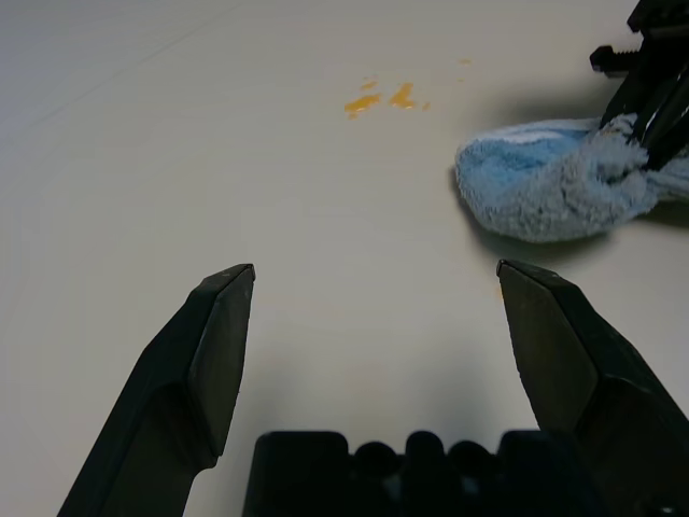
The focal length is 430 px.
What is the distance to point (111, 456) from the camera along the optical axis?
2.52 inches

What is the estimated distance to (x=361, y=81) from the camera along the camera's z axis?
344mm

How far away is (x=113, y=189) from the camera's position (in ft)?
0.940

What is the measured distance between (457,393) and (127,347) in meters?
0.157

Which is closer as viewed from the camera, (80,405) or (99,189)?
(80,405)

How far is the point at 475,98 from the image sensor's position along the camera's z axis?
1.021 ft

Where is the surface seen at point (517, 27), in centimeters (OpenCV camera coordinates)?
(15.3, -20.6, 37.5)

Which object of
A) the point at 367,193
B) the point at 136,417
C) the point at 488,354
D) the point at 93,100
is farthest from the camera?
the point at 93,100

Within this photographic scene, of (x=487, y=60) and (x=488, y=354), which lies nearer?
(x=488, y=354)

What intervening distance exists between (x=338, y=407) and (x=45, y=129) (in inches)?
13.30

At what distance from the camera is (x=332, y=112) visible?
0.320 metres

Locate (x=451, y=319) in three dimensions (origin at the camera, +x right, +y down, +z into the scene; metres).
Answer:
(0.050, 0.028, 0.199)

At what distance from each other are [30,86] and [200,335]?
44.6 centimetres

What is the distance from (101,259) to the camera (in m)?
0.246

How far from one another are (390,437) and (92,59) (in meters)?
0.461

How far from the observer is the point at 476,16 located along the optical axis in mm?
398

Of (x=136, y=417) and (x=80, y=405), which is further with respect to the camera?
(x=80, y=405)

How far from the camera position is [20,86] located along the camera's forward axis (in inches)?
15.61

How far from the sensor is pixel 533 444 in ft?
0.196

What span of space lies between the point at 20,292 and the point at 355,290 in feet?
0.615

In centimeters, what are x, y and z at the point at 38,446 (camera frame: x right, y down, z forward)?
(-13.1, 8.0, 18.0)

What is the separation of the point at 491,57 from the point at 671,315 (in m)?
0.249

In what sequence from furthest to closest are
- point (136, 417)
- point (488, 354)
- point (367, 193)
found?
point (367, 193) > point (488, 354) > point (136, 417)
